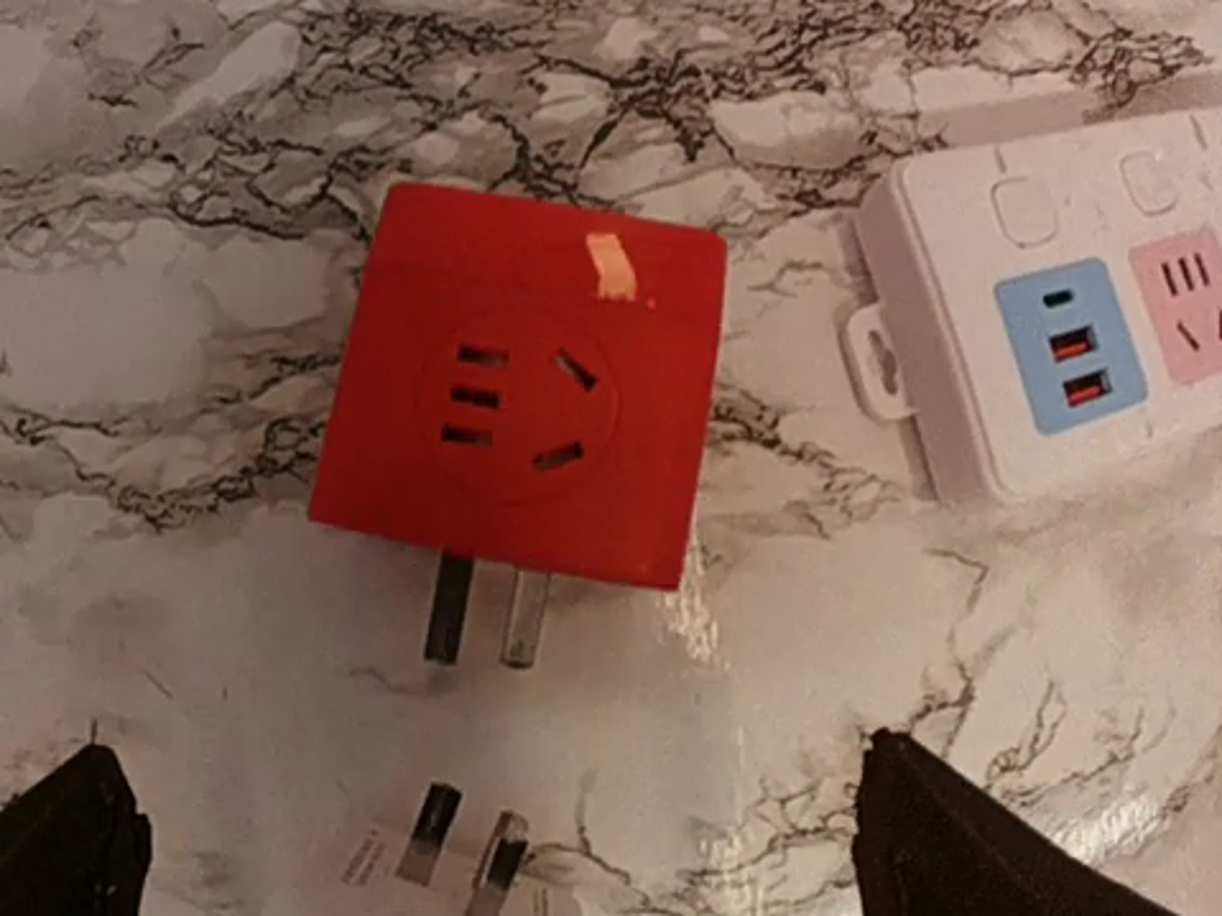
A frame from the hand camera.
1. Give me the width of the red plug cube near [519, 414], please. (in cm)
5.7 centimetres
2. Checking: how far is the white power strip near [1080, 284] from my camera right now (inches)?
6.3 inches
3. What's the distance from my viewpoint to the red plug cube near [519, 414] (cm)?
13.1 centimetres
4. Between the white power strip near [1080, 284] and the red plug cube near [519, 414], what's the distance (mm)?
131 millimetres
